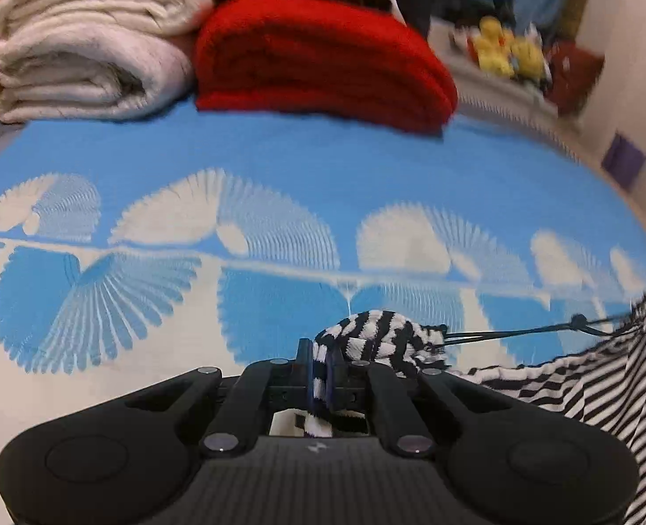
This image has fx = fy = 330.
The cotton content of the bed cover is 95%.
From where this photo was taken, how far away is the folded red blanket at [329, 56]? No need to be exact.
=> 52 cm
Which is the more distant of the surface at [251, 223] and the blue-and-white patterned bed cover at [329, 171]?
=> the blue-and-white patterned bed cover at [329, 171]
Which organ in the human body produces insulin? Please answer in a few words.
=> The pancreas
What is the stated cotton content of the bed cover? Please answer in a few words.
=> 95% cotton
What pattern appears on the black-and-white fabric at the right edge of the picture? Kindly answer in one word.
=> Stripes
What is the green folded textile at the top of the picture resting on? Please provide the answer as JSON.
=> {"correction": "The folded textile is red, not green.", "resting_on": "a blue-and-white bed cover"}
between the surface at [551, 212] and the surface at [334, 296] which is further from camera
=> the surface at [551, 212]
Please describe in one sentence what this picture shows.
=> A black gripper holds part of a black-and-white fabric item above a patterned bed cover, with folded textiles and some yellow toys in the background.
